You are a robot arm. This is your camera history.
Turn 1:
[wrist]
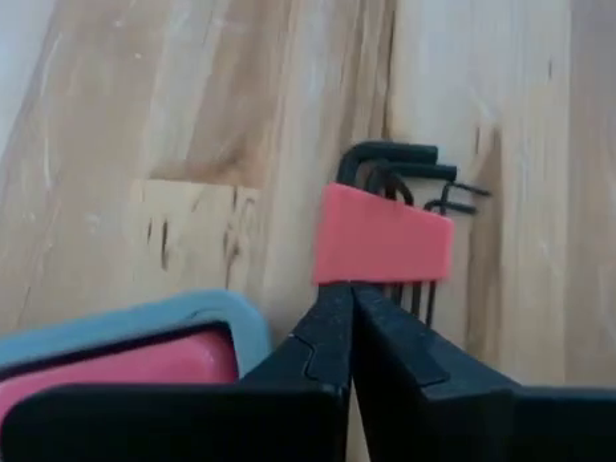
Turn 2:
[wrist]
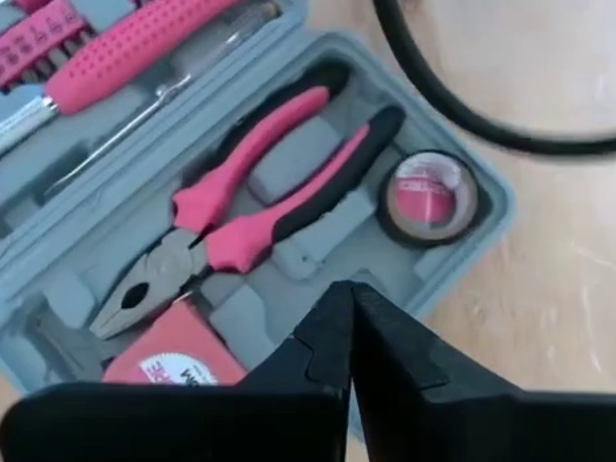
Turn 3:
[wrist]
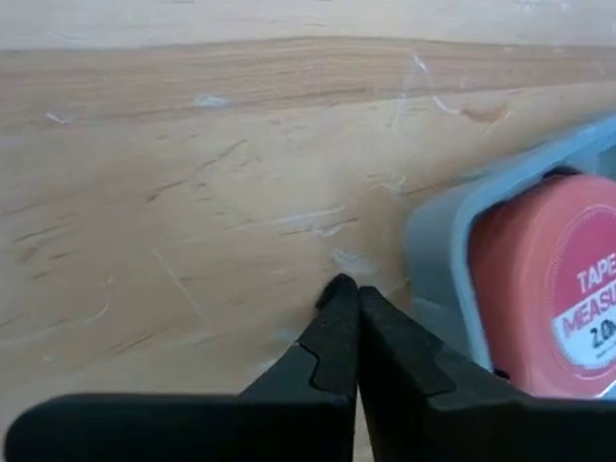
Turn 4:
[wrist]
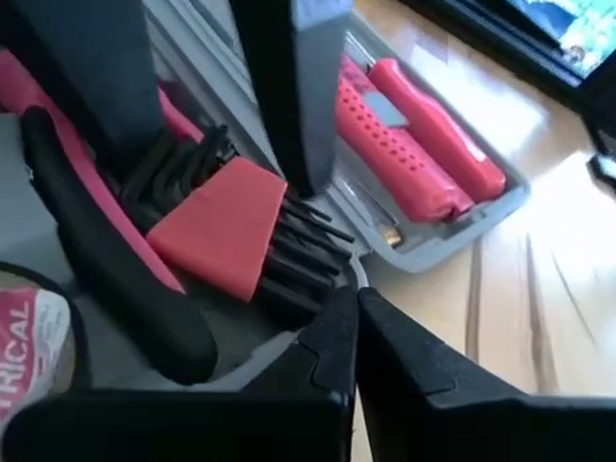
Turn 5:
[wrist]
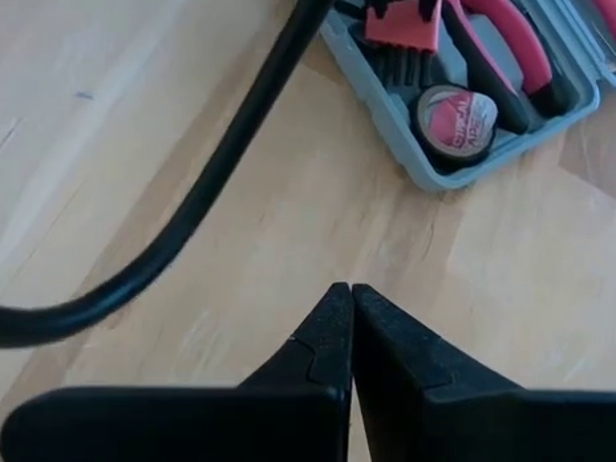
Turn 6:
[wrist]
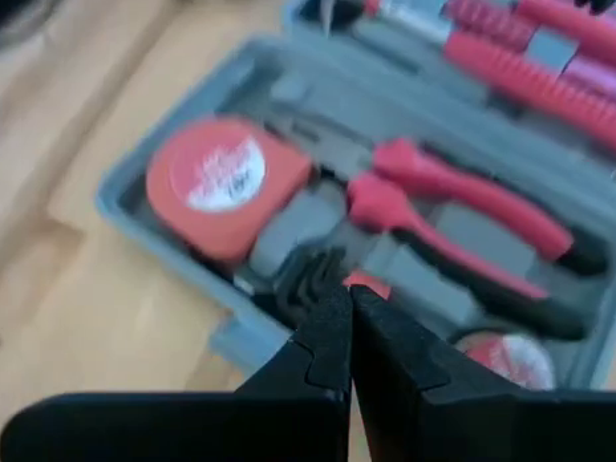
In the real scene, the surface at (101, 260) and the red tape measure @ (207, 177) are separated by 0.062 m, point to point.
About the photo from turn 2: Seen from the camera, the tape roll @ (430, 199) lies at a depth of 0.193 m.
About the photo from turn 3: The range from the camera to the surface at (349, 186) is 0.106 m.
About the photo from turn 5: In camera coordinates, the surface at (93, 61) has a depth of 0.196 m.
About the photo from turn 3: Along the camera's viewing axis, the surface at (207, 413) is 0.035 m out.
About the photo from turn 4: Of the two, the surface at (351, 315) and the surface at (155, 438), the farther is the surface at (351, 315).
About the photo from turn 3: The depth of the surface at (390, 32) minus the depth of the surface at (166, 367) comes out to 0.021 m.
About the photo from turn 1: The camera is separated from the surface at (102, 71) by 0.153 m.
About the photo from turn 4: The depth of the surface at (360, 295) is 0.099 m.
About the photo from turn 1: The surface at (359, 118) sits 0.135 m from the camera.
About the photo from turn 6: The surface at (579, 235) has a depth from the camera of 0.185 m.
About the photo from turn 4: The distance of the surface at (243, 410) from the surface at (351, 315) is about 0.054 m.
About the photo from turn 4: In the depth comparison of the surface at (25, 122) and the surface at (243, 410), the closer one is the surface at (243, 410).
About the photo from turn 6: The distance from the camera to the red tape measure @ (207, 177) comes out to 0.182 m.
